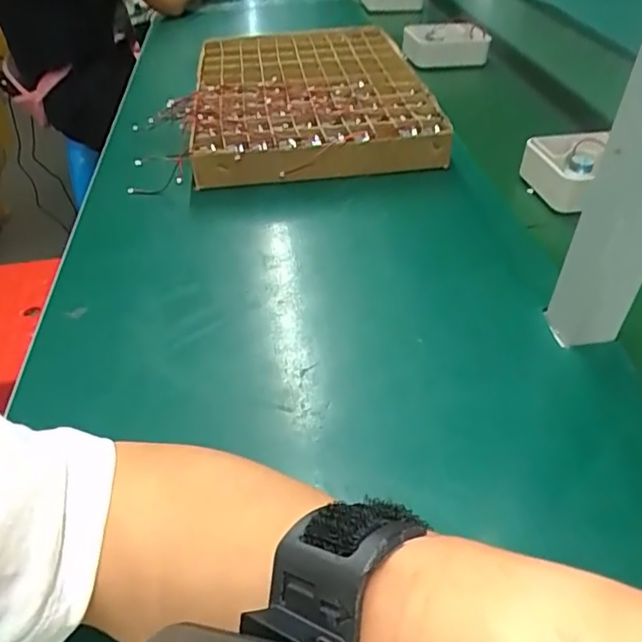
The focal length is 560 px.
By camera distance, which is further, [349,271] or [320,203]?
[320,203]

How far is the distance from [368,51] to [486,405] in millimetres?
649

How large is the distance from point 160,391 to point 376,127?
37.4 cm

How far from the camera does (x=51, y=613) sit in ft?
0.680

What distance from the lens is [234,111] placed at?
0.660 metres

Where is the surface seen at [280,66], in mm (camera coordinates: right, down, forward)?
(-57, -356, 785)

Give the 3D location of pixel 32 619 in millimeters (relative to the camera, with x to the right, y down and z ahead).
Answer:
(-104, 108, 203)

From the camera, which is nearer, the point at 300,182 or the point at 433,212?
the point at 433,212

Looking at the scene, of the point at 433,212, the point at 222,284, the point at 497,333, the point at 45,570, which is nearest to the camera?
the point at 45,570

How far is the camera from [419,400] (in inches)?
15.53

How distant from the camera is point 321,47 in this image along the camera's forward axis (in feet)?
2.773

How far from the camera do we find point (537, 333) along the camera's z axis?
0.427 m

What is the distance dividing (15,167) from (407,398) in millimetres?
1583

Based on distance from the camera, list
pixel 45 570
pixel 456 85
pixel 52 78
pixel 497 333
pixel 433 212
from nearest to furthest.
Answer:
pixel 45 570, pixel 497 333, pixel 433 212, pixel 456 85, pixel 52 78

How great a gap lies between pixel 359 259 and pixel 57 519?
33.9 centimetres

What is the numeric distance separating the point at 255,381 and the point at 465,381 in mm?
150

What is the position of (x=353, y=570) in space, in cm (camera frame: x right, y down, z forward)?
(0.9, 6.6, 14.9)

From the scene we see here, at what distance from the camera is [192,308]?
1.515 ft

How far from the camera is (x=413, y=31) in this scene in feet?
3.031

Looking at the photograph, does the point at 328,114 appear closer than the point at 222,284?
No

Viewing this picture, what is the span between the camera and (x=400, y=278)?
1.563ft

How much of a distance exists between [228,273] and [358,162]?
21.1 cm

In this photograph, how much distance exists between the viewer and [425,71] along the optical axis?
2.988 feet
